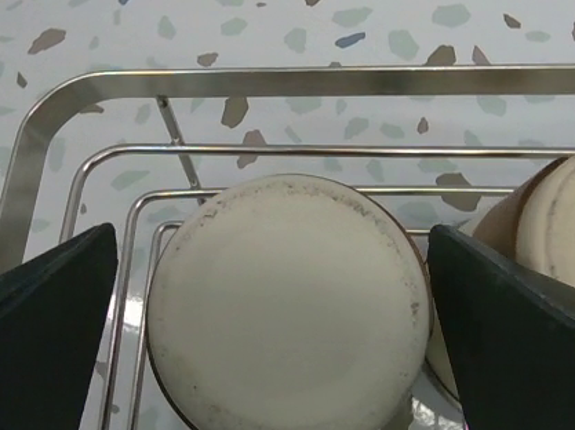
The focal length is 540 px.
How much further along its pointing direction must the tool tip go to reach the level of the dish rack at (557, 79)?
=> For the fingertips to be even with the dish rack at (557, 79), the arm must advance 3cm.
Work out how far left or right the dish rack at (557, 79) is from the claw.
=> The sideways correction needed to align the end effector with the dish rack at (557, 79) is 8cm to the right.
